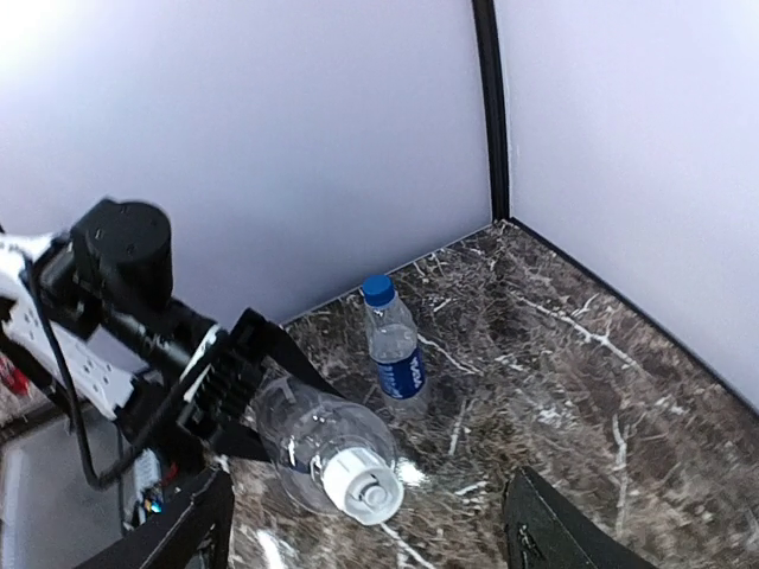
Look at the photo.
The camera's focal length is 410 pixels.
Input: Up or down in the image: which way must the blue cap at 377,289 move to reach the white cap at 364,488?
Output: down
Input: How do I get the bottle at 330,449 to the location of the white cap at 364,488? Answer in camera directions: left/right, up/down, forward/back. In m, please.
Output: right by 0.017, down by 0.008 and back by 0.026
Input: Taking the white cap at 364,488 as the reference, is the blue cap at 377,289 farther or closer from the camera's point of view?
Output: farther
